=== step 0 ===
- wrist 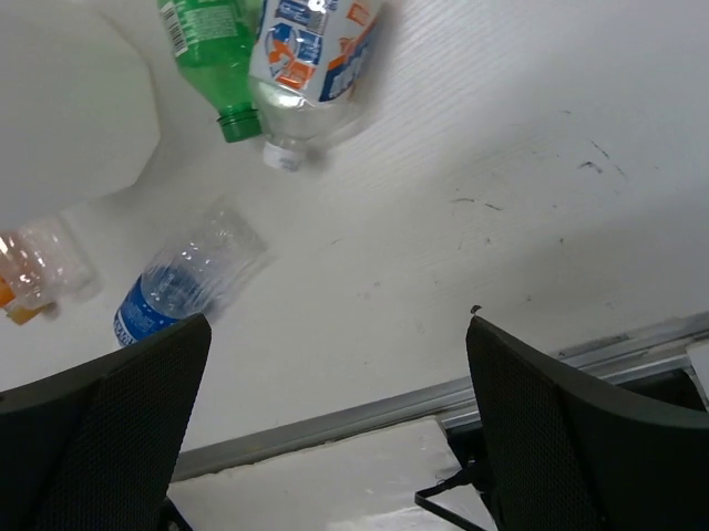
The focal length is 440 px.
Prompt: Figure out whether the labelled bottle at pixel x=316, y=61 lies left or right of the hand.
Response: left

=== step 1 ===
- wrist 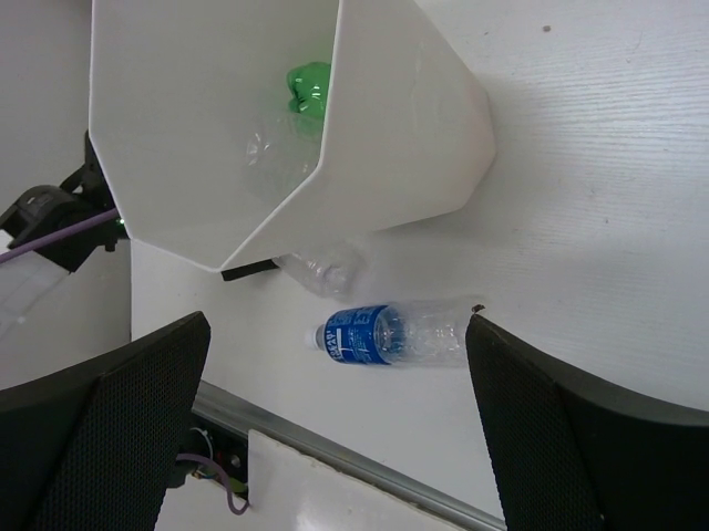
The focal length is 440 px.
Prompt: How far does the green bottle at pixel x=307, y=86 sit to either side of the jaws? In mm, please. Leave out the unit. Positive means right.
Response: -37

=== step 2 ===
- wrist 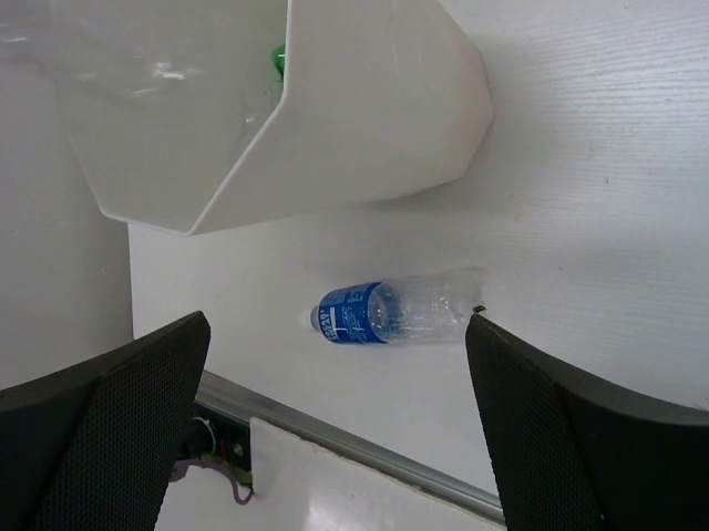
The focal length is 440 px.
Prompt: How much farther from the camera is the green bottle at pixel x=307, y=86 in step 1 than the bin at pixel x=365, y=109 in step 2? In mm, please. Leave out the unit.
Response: 146

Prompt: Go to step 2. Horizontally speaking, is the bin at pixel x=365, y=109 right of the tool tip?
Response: yes

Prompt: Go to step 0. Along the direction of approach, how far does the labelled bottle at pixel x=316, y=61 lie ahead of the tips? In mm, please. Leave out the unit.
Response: 187

